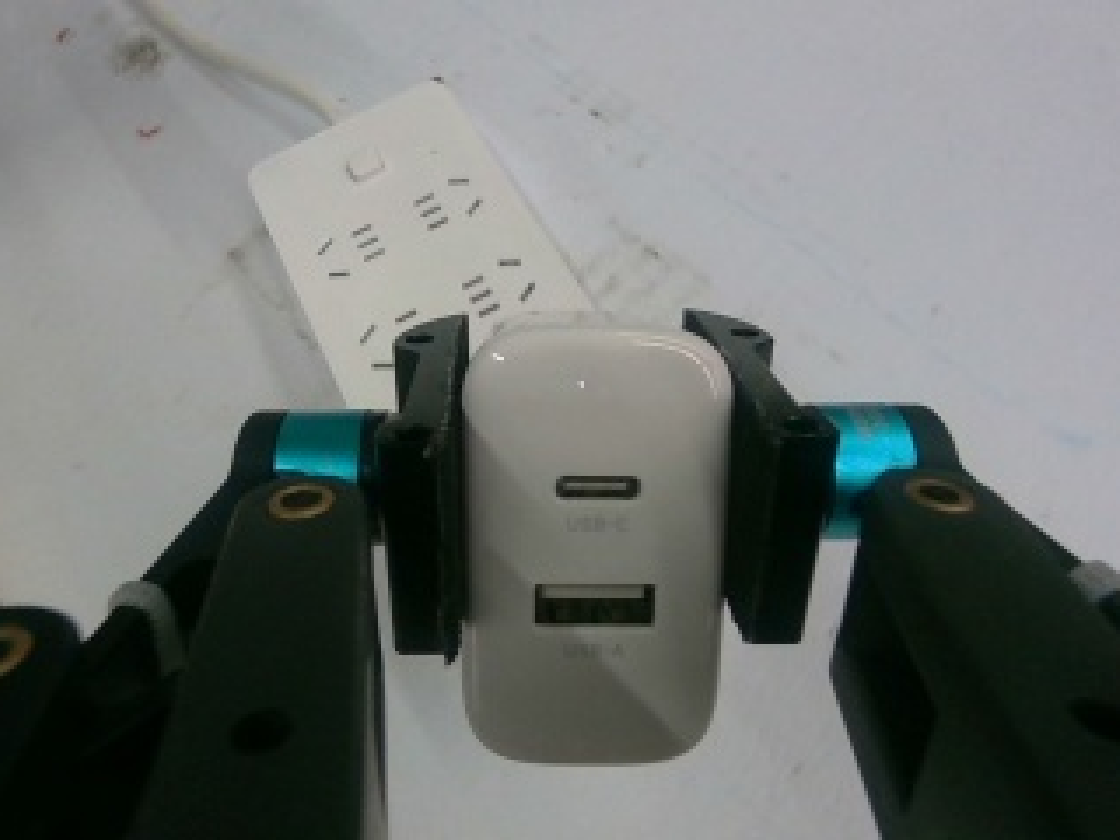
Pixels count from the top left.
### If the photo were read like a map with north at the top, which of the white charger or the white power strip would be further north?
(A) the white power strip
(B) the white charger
A

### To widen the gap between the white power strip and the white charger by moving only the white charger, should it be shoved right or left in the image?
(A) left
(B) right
B

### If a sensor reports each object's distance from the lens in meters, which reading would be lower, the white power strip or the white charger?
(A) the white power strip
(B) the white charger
B

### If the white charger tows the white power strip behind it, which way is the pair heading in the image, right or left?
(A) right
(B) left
A

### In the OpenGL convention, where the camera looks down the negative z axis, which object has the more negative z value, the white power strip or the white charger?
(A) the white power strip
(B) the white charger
A

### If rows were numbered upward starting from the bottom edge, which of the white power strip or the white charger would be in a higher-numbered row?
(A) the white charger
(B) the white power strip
B

